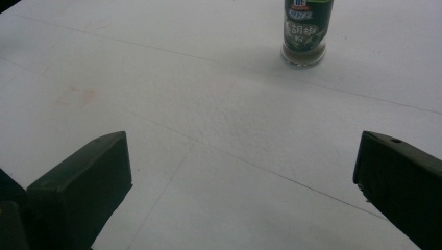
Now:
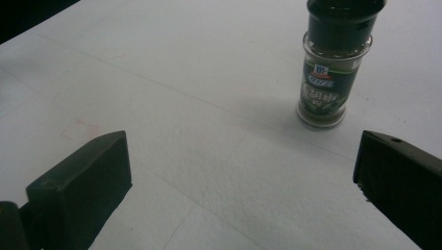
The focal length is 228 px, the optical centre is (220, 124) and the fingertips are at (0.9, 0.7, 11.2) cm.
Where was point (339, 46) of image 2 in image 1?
out of view
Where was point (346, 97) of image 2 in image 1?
[325, 30]
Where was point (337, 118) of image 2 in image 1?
[318, 54]
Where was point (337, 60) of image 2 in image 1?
out of view
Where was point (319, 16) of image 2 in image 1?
out of view
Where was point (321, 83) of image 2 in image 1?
[301, 16]
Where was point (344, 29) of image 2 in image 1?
out of view
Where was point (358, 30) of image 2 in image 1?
out of view
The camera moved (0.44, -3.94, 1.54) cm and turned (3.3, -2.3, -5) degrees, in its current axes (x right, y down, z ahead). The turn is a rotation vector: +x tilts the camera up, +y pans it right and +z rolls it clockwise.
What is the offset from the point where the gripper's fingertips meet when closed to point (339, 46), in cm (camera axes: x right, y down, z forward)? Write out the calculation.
Same point in image 1: out of view, so can't triangulate
Depth by eye ≈ 13.9 cm
Right of the camera = (x − centre x) × depth / focal length = (339 − 220) × 13.9 / 228 = 7.3 cm
Down from the camera = (y − centre y) × depth / focal length = (46 − 124) × 13.9 / 228 = -4.8 cm
Offset = (right, down, depth) − fingertips = (7.3, -4.8, 13.9) − (0.9, 0.7, 11.2) = (6.4, -5.5, 2.7) cm
Would closing now pinch that exact spot? no
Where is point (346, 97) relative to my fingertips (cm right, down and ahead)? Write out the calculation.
Same point in image 1: (325, 30)
Lens distortion: small
Without the rotation = (325, 30) rotated by (-3.3, 2.3, 5) degrees = (341, 53)
Parallax in y = 53 − 97 = -44 px
Pixels from centre = 53 − 124 = -71 px
Depth = (focal length × move down − pixels from centre × move ahead) / parallax = (228 × (-3.94) − (-71) × 1.54) / (-44) = (-898.32 − (-109.34)) / (-44) = -788.98 / (-44) = 17.9 cm
Right of the camera = (x − centre x) × depth / focal length = (346 − 220) × 17.9 / 228 = 9.9 cm
Down from the camera = (y − centre y) × depth / focal length = (97 − 124) × 17.9 / 228 = -2.1 cm
Offset = (right, down, depth) − fingertips = (9.9, -2.1, 17.9) − (0.9, 0.7, 11.2) = (9.0, -2.8, 6.7) cm
Would closing now pinch that exact spot? no
